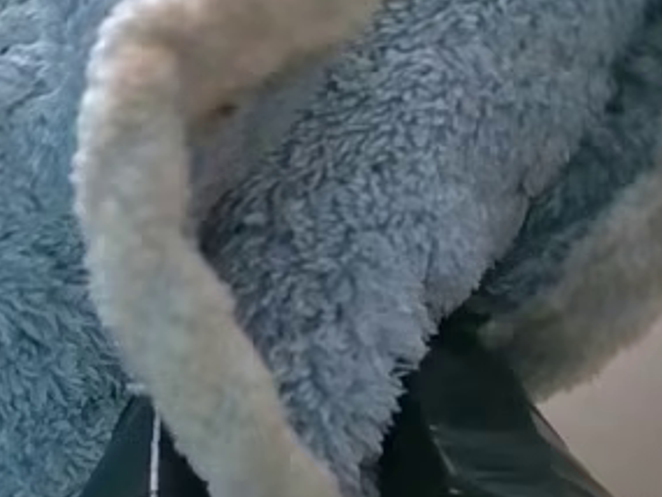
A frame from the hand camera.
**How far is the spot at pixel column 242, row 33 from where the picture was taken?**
6.4 cm.

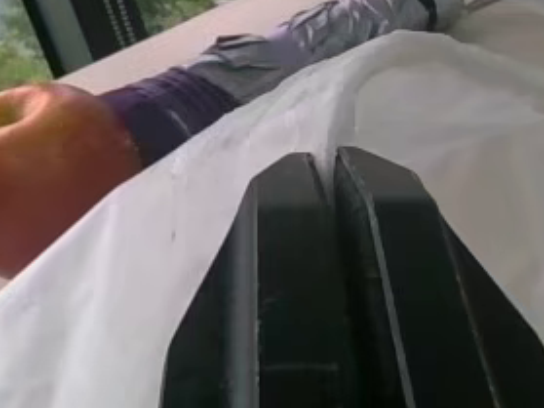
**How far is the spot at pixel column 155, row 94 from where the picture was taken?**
33.0 cm.

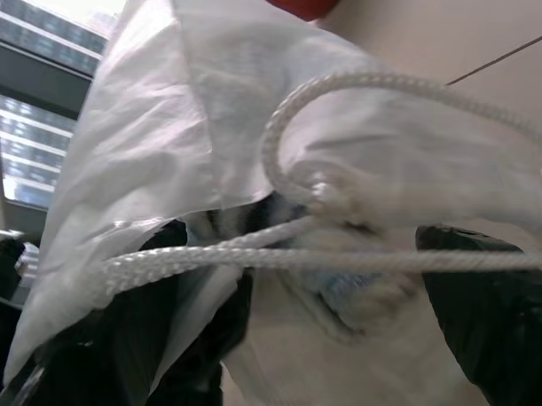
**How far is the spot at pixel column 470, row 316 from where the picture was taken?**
7.1 cm.

